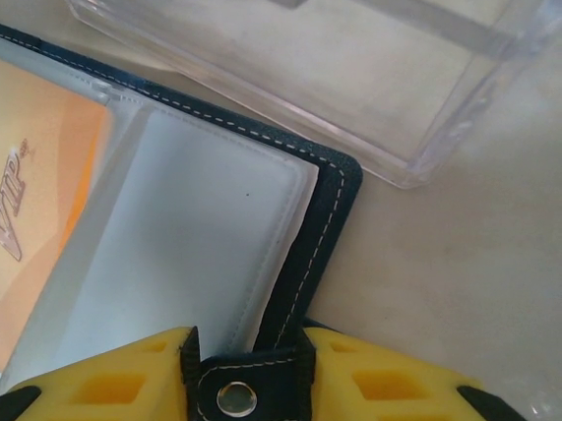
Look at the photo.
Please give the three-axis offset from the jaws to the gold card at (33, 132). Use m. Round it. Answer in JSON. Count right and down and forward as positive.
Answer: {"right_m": -0.06, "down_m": -0.04, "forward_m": 0.04}
